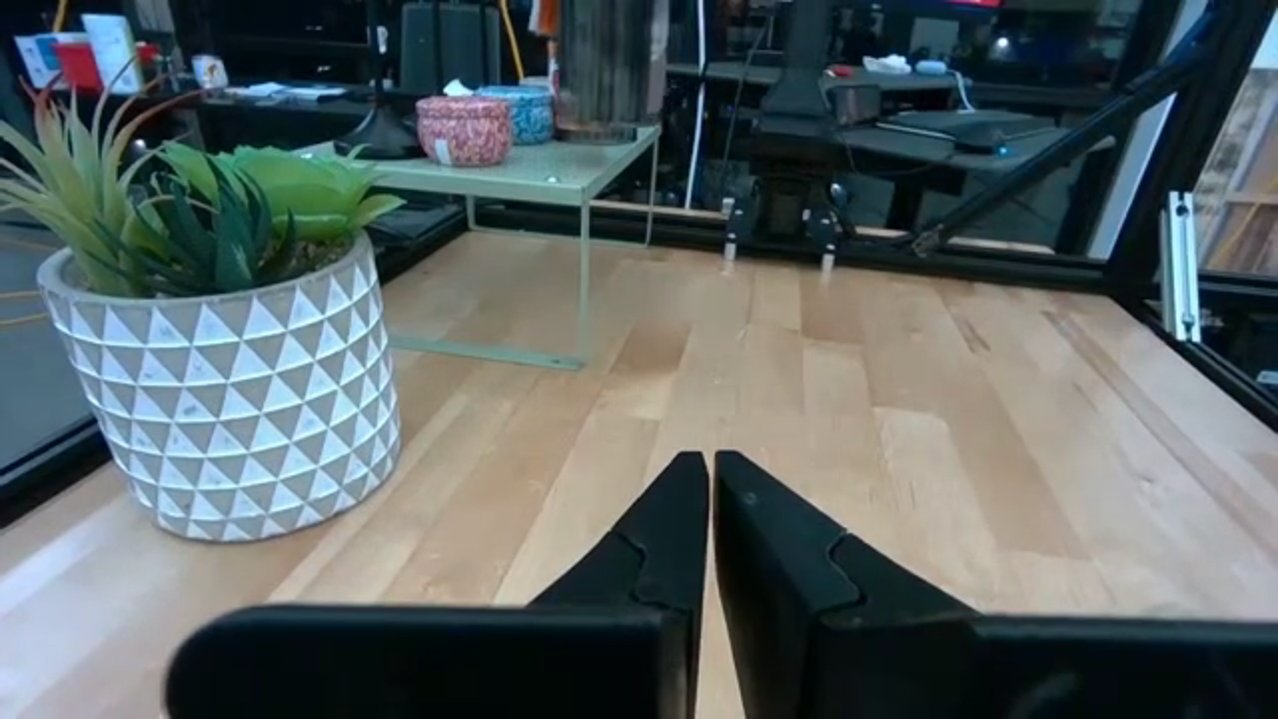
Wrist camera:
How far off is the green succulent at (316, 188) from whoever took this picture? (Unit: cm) 27.4 cm
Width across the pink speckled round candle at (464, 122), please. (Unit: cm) 4.2 cm
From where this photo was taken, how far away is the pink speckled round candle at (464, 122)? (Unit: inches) 16.3 in
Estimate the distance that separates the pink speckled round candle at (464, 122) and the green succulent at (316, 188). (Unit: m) 0.164 m
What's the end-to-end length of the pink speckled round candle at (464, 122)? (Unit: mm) 61 mm
